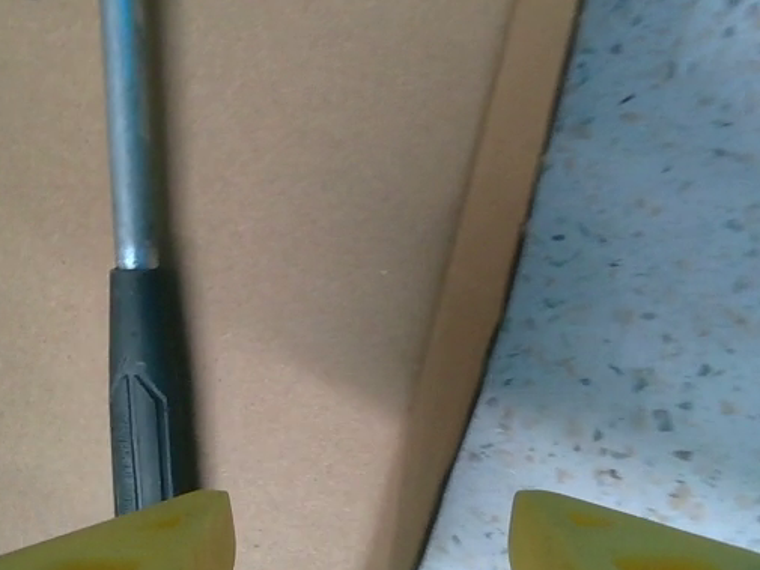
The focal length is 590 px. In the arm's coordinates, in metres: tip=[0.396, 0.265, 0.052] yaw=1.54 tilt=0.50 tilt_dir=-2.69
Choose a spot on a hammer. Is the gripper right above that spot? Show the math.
Hammer: at (134, 235)
Going straight down, the gripper lands at: (413, 453)
Error right in the image ≈ -0.063 m
Error up in the image ≈ 0.050 m
Image right, in the arm's axes = (cos(yaw), sin(yaw)) = (cos(1.54), sin(1.54)) = (0.031, 1.000)
Image up, in the arm's axes = (-sin(yaw), cos(yaw)) = (-1.000, 0.031)
Move = error right · image right + error up · image up = -0.063 · (0.031, 1.000) + 0.050 · (-1.000, 0.031) = (-0.052, -0.061) m
Goal = tip + move = (0.396, 0.265) + (-0.052, -0.061) = (0.344, 0.204) m
Distance to move = √((-0.052)² + (-0.061)²) = 0.080 m
Lined up (within 0.02 m)? 0.080 ≥ 0.02, so no
